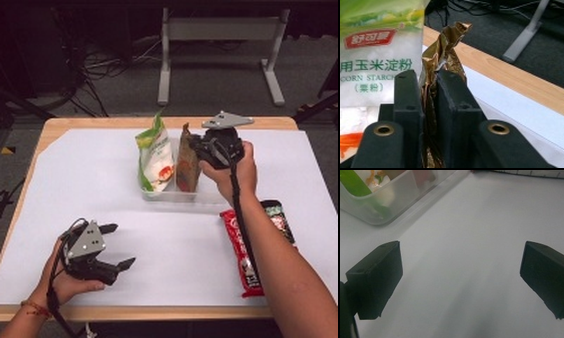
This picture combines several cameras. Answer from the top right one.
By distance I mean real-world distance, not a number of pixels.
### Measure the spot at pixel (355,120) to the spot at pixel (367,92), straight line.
2.6 centimetres

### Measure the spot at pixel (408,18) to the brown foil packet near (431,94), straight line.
10.1 centimetres

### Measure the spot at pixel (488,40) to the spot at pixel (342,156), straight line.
145.2 centimetres

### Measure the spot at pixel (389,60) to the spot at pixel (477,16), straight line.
162.2 centimetres

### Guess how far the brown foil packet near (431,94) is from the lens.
10.4 centimetres

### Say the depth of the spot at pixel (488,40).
157.1 centimetres

